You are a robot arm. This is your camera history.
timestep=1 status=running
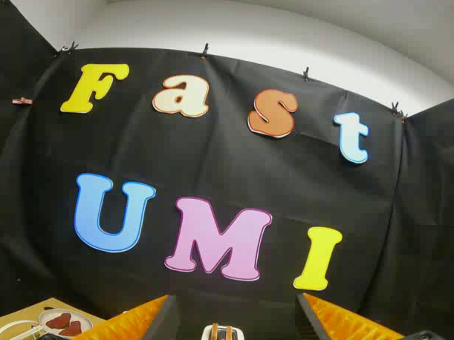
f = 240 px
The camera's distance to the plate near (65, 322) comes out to 506 mm.
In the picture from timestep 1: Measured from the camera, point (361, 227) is 871 mm away.
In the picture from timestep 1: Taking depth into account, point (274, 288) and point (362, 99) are 1089 mm apart.
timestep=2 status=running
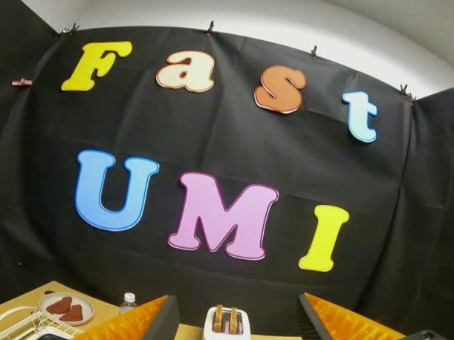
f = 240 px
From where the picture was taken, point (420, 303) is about 560 mm away.
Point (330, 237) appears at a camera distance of 825 mm.
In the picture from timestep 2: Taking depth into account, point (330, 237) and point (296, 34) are 1134 mm apart.
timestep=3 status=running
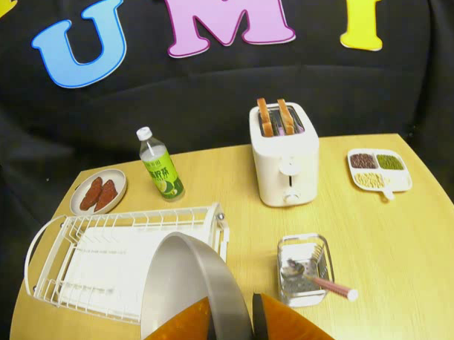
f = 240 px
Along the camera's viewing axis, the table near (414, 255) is 314 mm out.
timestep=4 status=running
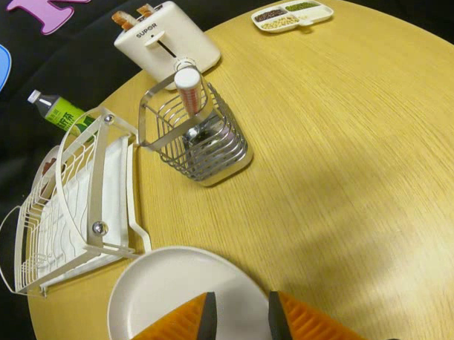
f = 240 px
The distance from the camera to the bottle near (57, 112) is 386 mm.
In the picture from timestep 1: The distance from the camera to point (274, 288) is 772 mm.
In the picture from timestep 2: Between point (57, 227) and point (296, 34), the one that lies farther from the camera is point (296, 34).
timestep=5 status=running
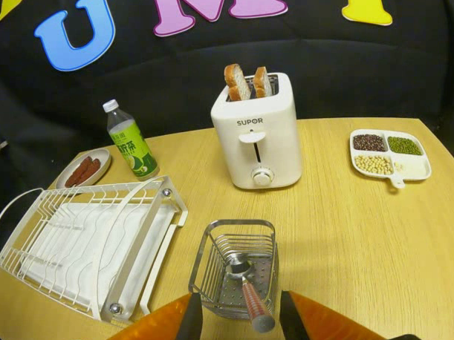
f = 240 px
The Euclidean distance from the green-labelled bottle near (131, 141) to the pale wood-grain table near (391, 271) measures 490 mm.
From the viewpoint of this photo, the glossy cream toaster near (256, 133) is 317 mm away.
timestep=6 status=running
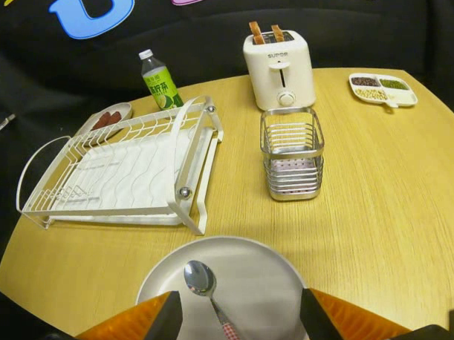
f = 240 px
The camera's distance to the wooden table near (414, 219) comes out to 233 mm.
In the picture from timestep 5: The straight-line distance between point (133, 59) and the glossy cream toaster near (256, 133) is 497 mm.
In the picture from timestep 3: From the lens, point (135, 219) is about 516 mm away.
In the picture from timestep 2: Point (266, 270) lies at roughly 782 mm from the camera.
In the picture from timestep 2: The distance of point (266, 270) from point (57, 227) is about 822 mm.
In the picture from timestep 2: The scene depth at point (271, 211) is 824 mm.
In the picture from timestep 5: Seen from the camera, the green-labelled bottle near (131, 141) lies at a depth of 447 mm.
